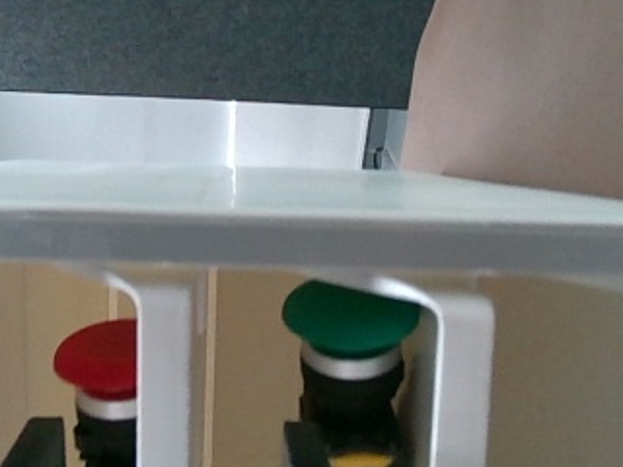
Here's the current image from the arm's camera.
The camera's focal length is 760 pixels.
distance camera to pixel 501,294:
0.19 m
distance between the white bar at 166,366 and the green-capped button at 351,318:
0.06 m
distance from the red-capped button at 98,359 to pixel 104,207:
0.07 m
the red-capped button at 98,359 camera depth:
0.21 m
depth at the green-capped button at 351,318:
0.21 m
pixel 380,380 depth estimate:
0.22 m
